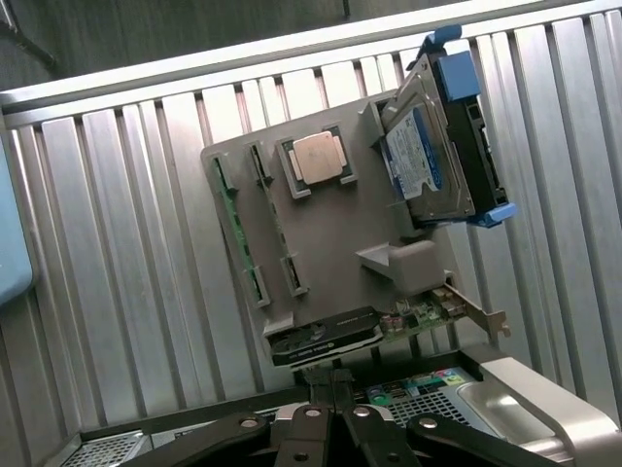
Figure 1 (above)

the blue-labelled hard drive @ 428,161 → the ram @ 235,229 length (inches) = 6.9
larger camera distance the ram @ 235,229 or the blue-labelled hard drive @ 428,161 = ram
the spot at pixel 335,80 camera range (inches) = 14.9
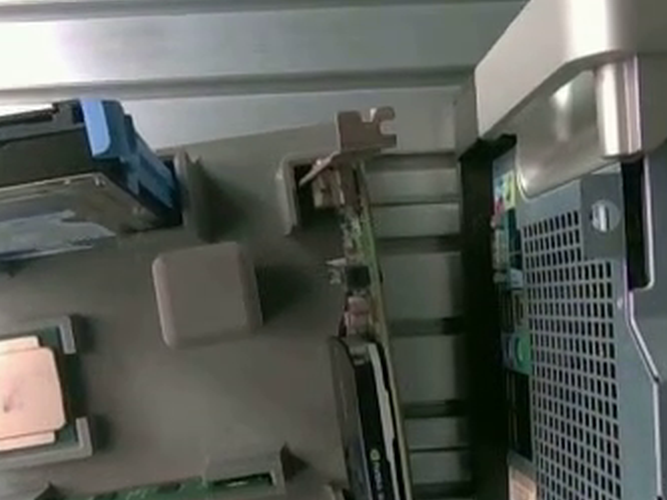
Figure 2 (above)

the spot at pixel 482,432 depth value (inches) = 14.5
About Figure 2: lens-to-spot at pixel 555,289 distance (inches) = 11.5
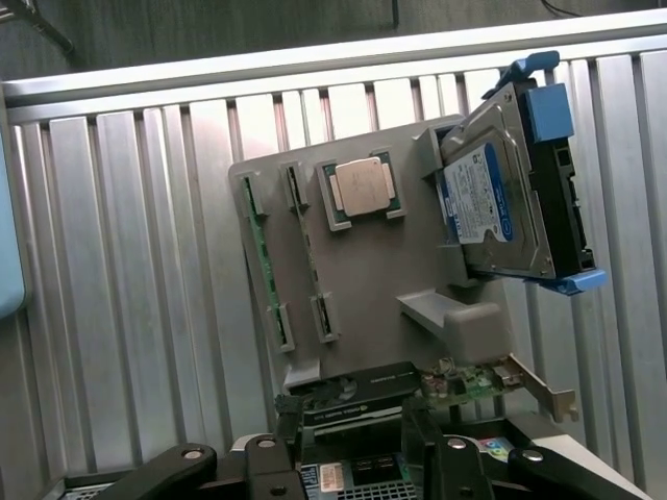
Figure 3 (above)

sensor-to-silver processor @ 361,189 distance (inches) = 13.1
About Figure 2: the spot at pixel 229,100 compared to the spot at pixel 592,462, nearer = spot at pixel 592,462
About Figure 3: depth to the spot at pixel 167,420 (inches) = 13.5
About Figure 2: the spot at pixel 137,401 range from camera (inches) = 14.3
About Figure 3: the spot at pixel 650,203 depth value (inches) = 14.3
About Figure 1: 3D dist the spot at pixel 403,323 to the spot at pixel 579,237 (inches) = 8.8
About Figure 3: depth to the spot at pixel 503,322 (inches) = 8.4
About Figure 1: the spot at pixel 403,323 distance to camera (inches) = 12.2
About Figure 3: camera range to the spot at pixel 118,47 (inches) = 46.8
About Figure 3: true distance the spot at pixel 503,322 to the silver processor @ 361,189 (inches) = 6.4
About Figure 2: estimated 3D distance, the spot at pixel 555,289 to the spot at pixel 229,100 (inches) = 7.1
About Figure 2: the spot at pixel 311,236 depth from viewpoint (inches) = 14.7
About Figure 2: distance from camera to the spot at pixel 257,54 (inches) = 15.0
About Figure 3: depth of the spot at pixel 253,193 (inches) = 12.8
